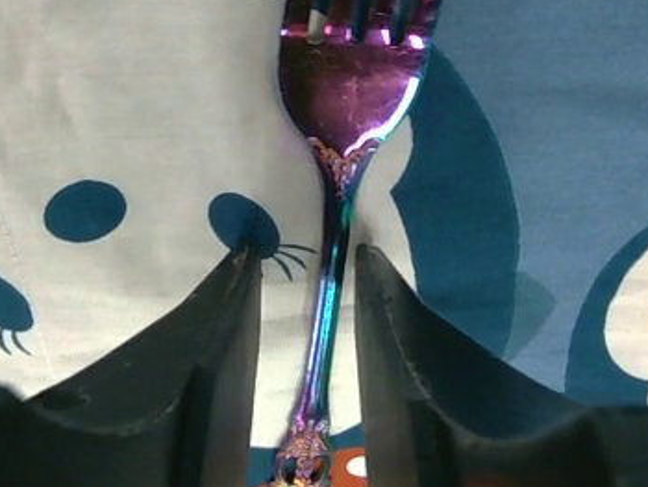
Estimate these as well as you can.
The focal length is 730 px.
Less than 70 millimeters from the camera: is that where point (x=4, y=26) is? No
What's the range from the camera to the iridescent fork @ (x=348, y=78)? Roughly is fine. 117 millimeters
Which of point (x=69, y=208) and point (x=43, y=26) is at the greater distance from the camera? Point (x=69, y=208)
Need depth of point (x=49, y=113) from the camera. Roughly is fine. 121 millimeters
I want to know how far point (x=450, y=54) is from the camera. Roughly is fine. 120 millimeters
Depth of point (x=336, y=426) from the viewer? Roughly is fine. 175 millimeters
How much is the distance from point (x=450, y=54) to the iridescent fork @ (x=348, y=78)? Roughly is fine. 18 millimeters
